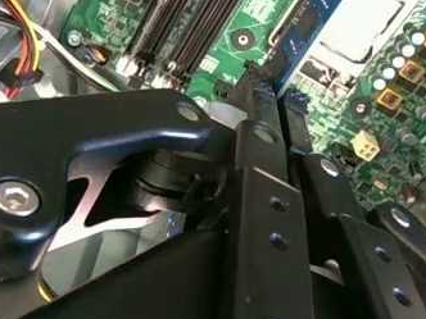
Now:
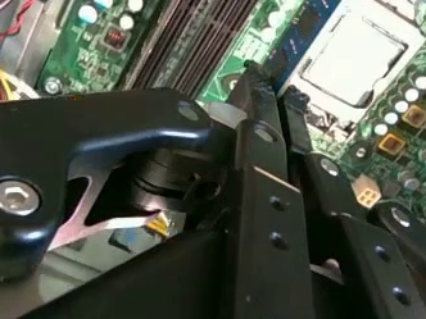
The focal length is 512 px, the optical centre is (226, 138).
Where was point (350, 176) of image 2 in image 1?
[351, 131]
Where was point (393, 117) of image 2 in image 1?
[390, 72]
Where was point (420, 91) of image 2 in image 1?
[416, 47]
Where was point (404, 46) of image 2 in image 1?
[401, 4]
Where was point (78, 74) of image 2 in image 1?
[99, 28]
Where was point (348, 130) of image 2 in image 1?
[348, 85]
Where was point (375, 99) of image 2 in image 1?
[374, 55]
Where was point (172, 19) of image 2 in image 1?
out of view
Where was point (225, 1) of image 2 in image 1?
out of view
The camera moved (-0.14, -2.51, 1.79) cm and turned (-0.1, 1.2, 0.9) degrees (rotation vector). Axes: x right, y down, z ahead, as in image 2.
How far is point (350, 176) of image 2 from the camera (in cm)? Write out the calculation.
In image 1: (351, 131)
Lens distortion: small
With the camera's turn undone = (351, 131) rotated by (0.1, -1.2, -0.9) degrees = (340, 128)
Disparity in y = 128 − 176 = -48 px
Pixels from centre = 128 − 138 = -10 px
Depth = (focal length × move down − pixels from centre × move ahead) / disparity = (512 × (-2.51) − (-10) × 1.79) / (-48) = (-1285.12 − (-17.9)) / (-48) = -1267.22 / (-48) = 26.4 cm
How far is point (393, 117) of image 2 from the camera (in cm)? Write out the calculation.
In image 1: (390, 72)
Lens distortion: small
With the camera's turn undone = (390, 72) rotated by (0.1, -1.2, -0.9) degrees = (377, 69)
Disparity in y = 69 − 117 = -48 px
Pixels from centre = 69 − 138 = -69 px
Depth = (focal length × move down − pixels from centre × move ahead) / disparity = (512 × (-2.51) − (-69) × 1.79) / (-48) = (-1285.12 − (-123.51)) / (-48) = -1161.61 / (-48) = 24.2 cm
